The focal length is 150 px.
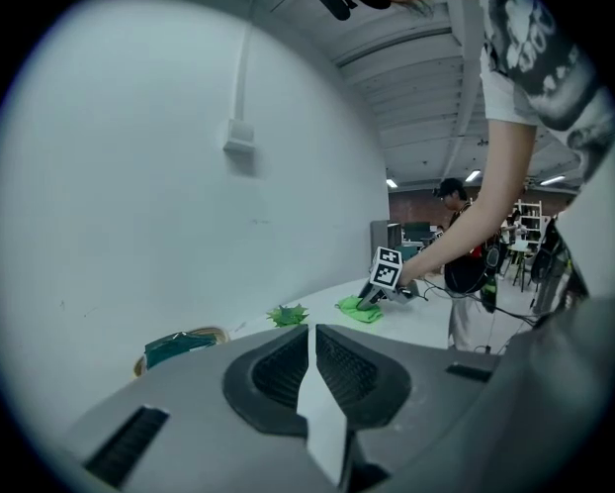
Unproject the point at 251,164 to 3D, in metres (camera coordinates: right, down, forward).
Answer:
(-0.181, -0.266, 0.434)

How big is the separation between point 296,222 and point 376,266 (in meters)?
0.355

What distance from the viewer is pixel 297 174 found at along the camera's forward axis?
23.00 inches

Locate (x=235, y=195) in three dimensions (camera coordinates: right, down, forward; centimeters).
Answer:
(-21.2, -15.1, 40.5)

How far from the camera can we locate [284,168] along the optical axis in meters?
0.534

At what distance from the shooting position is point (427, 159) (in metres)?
3.037

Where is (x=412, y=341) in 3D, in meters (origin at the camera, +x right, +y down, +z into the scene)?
(0.263, 0.236, 0.288)

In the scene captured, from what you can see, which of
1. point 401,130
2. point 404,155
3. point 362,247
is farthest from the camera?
point 404,155

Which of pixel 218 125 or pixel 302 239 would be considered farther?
pixel 302 239

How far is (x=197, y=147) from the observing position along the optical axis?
0.307m

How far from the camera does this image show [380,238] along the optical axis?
3.915 feet

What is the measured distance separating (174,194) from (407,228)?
12.922 ft

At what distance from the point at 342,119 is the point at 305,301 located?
1.225m

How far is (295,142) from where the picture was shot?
56.7cm

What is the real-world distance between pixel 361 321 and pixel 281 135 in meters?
0.729

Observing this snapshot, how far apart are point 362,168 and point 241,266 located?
3.891 ft

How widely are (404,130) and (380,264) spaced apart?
9.713 feet

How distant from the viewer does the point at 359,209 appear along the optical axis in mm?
1048

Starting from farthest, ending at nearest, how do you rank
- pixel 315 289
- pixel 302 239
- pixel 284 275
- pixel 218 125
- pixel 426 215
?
pixel 426 215 → pixel 315 289 → pixel 302 239 → pixel 284 275 → pixel 218 125

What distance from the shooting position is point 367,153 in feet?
4.056

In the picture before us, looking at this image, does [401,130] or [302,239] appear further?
[401,130]

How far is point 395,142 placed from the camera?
88.26 inches

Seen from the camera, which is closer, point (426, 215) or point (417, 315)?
point (417, 315)
